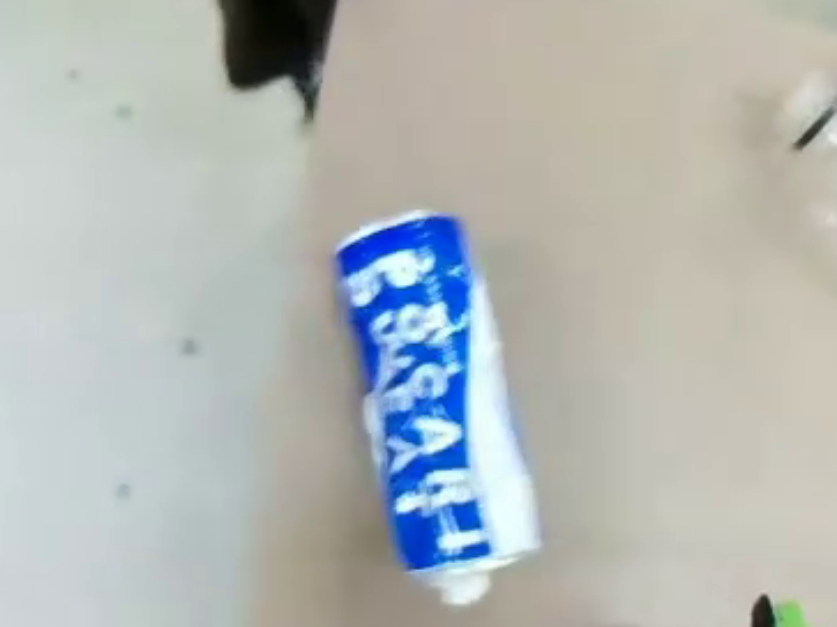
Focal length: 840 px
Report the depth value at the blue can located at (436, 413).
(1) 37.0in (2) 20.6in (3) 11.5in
(3)
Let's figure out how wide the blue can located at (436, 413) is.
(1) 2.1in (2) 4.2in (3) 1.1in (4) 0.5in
(1)
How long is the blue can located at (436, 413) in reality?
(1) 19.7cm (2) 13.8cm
(2)
